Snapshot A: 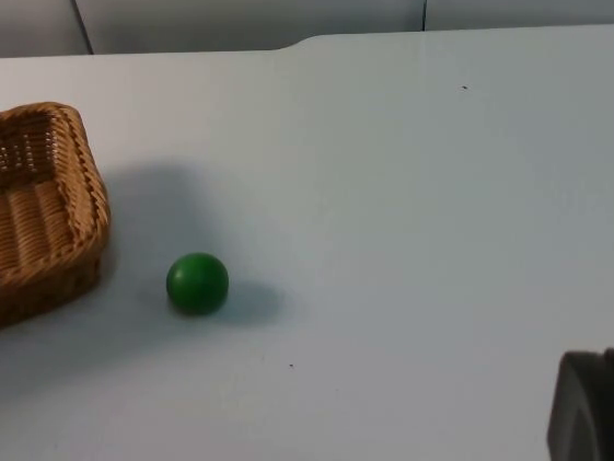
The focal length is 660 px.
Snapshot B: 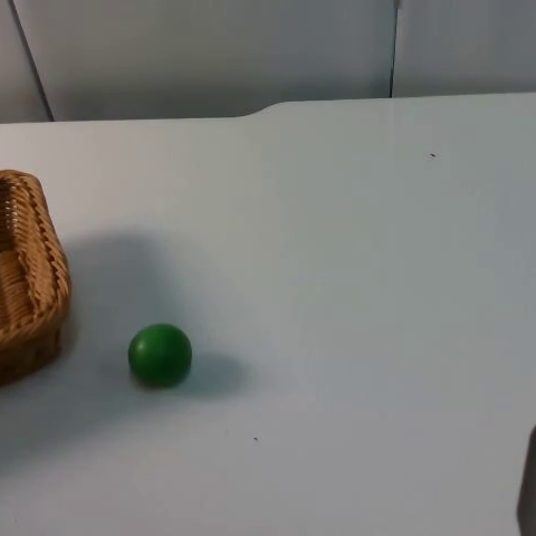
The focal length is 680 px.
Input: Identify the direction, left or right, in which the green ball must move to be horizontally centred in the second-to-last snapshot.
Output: Right.
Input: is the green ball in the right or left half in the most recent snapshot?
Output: Left.
